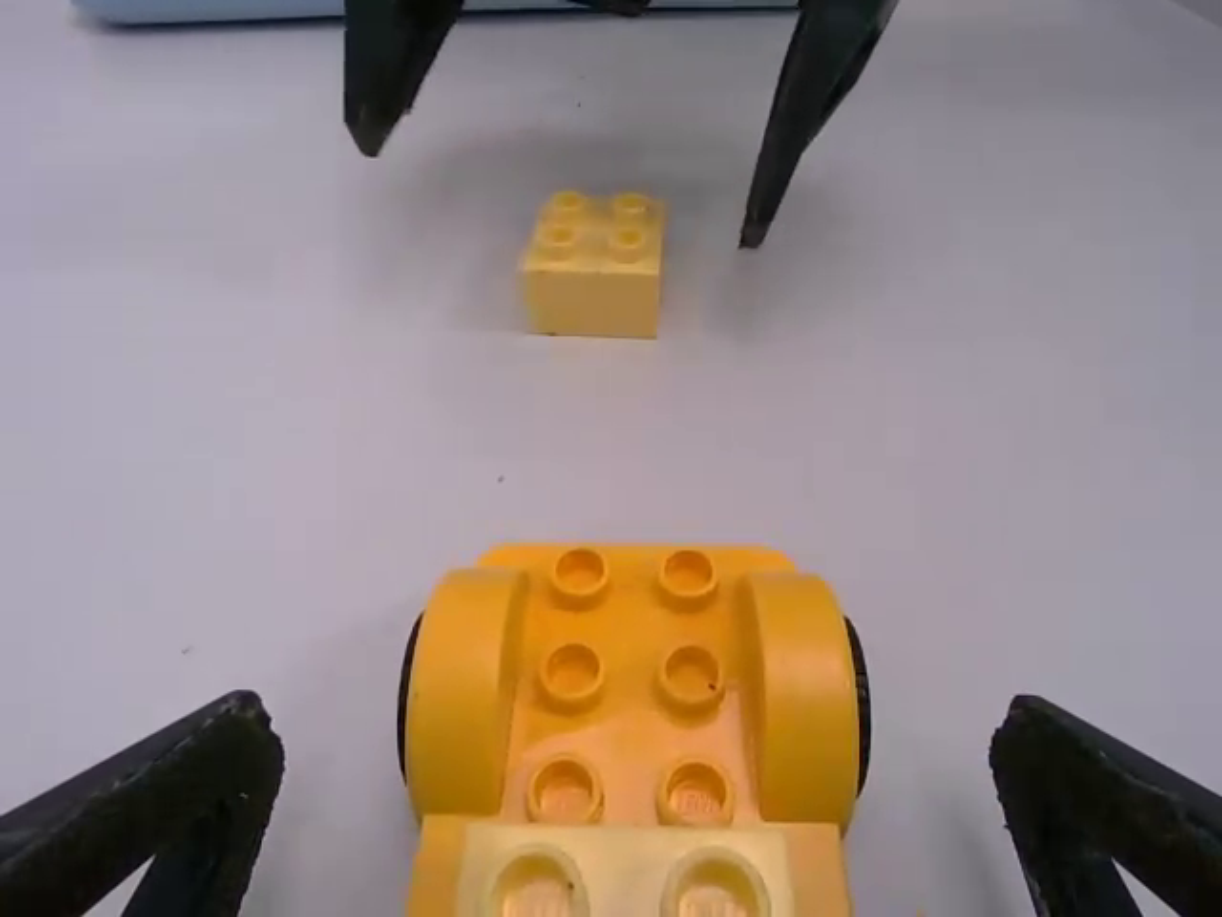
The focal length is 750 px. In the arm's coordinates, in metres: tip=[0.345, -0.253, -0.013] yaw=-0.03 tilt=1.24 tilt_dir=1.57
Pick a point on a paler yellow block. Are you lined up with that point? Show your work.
Paler yellow block: pixel (478, 868)
Going straight down, the gripper lands at: (632, 741)
Error right in the picture ~ -0.013 m
Error up in the picture ~ -0.019 m
Picture right, in the arm's axes = (cos(yaw), sin(yaw)) = (cos(-0.03), sin(-0.03)) = (1.000, -0.030)
Picture up, in the arm's axes = (-sin(yaw), cos(yaw)) = (0.030, 1.000)
Move = error right * picture right + error up * picture up = -0.013 * (1.000, -0.030) + (-0.019) * (0.030, 1.000) = (-0.014, -0.019) m
Goal = tip + move = (0.345, -0.253) + (-0.014, -0.019) = (0.331, -0.272) m
Distance to move = sqrt((-0.014)**2 + (-0.019)**2) = 0.024 m
Lined up (within 0.02 m)? 0.024 >= 0.02, so no
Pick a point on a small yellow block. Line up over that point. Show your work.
Small yellow block: pixel (592, 262)
Going straight down, the gripper lands at: (632, 741)
Error right in the picture ~ -0.007 m
Error up in the picture ~ 0.114 m
Picture right, in the arm's axes = (cos(yaw), sin(yaw)) = (cos(-0.03), sin(-0.03)) = (1.000, -0.030)
Picture up, in the arm's axes = (-sin(yaw), cos(yaw)) = (0.030, 1.000)
Move = error right * picture right + error up * picture up = -0.007 * (1.000, -0.030) + 0.114 * (0.030, 1.000) = (-0.004, 0.114) m
Goal = tip + move = (0.345, -0.253) + (-0.004, 0.114) = (0.341, -0.139) m
Distance to move = sqrt((-0.004)**2 + 0.114**2) = 0.114 m
Lined up before the move (within 0.02 m)? 0.114 >= 0.02, so no
